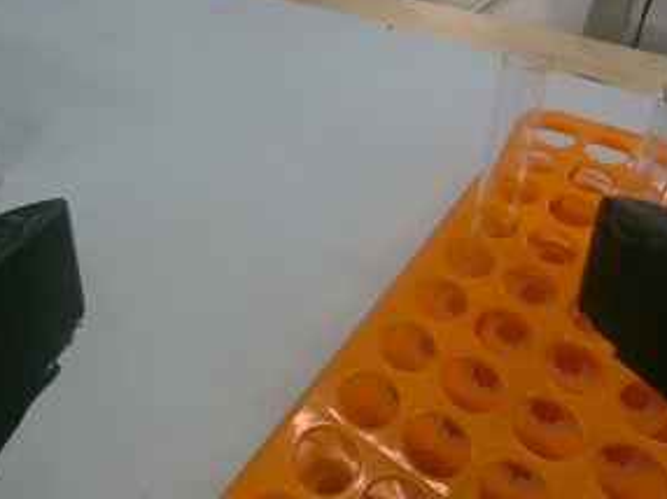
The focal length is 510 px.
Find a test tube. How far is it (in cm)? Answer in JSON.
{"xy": [521, 85], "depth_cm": 15.7}
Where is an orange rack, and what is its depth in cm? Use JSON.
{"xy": [474, 399], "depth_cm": 15.3}
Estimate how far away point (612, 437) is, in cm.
14.1
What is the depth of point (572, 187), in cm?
20.9
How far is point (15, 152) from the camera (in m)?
0.335
